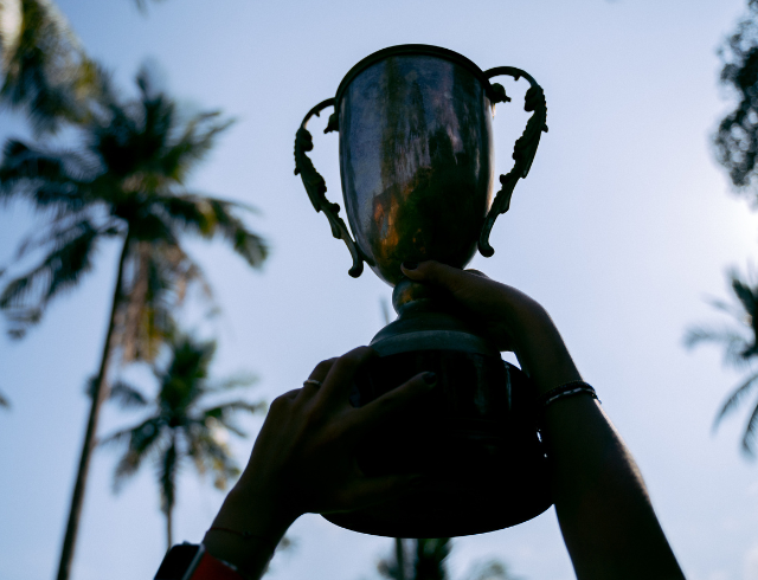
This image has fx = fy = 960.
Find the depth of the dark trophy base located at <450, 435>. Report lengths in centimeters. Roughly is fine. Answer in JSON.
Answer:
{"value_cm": 62}
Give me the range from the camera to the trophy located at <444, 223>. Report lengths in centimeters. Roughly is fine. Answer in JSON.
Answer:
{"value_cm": 75}
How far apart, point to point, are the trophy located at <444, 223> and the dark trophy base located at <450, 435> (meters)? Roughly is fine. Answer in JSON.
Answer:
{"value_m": 0.20}
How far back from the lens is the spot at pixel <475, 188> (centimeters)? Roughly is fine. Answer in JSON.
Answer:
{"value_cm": 78}
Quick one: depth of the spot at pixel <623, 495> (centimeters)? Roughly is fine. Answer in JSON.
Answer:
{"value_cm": 59}
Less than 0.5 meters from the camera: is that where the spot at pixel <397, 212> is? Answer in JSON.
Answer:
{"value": false}
